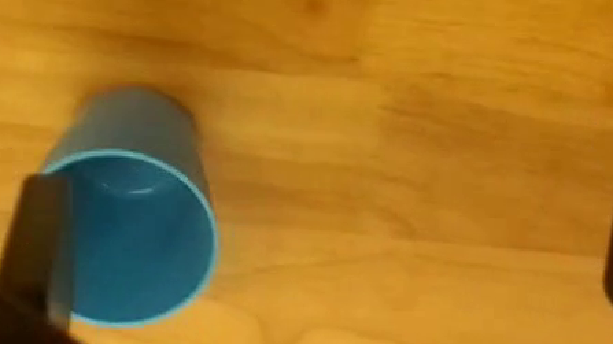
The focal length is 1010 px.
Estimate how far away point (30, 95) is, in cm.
43.7
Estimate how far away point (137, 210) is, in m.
0.446
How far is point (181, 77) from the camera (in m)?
0.429
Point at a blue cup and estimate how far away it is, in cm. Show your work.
Position in the image: (119, 126)
Opposite edges: (108, 92), (154, 319)
Apparent span = √((154 - 108)² + (319 - 92)²) = 232 px
Actual span ≈ 9.4 cm
Distance = focal length · actual span / apparent span = 1010 · 9.4 / 232 = 40.9 cm
